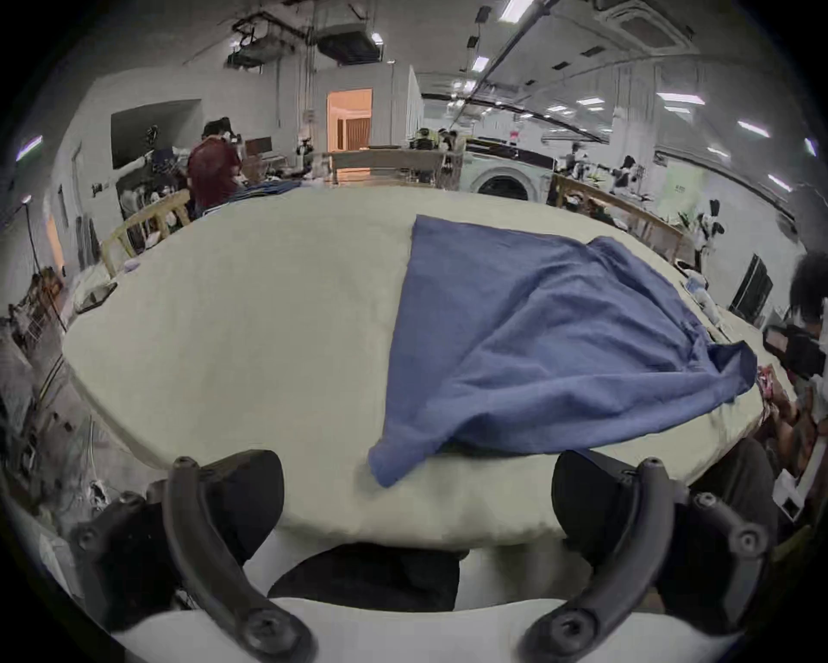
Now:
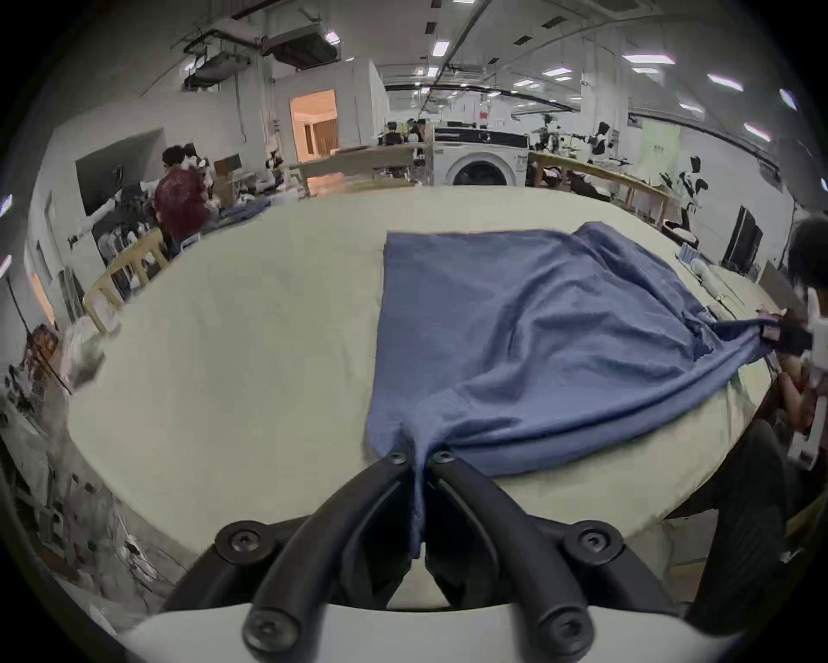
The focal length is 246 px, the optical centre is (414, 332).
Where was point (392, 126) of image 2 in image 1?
[424, 132]
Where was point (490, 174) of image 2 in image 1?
[514, 190]
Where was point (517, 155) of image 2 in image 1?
[542, 175]
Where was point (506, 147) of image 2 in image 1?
[532, 166]
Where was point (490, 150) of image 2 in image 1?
[516, 167]
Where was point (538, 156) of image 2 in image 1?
[562, 179]
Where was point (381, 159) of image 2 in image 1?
[410, 161]
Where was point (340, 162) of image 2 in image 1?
[371, 157]
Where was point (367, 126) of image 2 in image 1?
[399, 129]
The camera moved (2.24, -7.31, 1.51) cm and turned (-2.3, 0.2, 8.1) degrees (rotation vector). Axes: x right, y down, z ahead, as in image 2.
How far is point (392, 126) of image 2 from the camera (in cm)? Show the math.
Same point in image 1: (424, 132)
Lens distortion: too large to triangulate
Depth: about 206.9 cm
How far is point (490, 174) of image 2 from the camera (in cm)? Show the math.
Same point in image 1: (514, 190)
Lens distortion: too large to triangulate
Depth: about 127.6 cm
